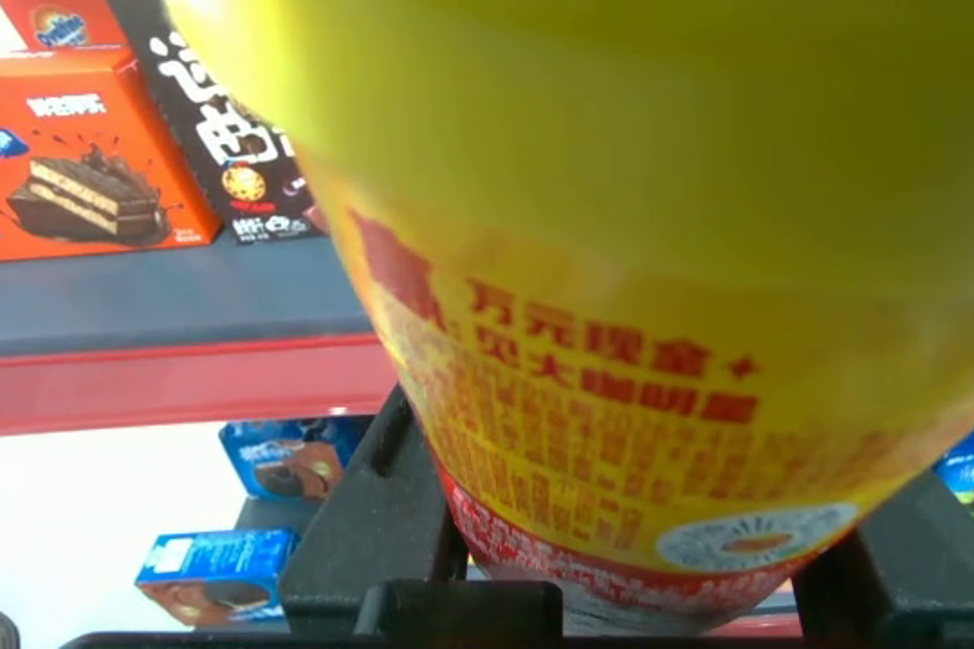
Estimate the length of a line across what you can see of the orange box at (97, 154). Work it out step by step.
True size ≈ 10.9 cm
Opposite edges: (90, 49), (105, 252)
Apparent size = sqrt((105 - 90)^2 + (252 - 49)^2) = 204 px
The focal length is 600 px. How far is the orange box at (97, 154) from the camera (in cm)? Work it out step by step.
Depth = focal length * true size / apparent size = 600 * 10.9 / 204 = 32.1 cm
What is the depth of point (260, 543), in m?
0.554
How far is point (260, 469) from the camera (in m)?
0.607
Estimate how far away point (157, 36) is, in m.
0.256
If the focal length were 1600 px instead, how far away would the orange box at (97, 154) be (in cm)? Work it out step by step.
Depth = focal length * true size / apparent size = 1600 * 10.9 / 204 = 85.5 cm
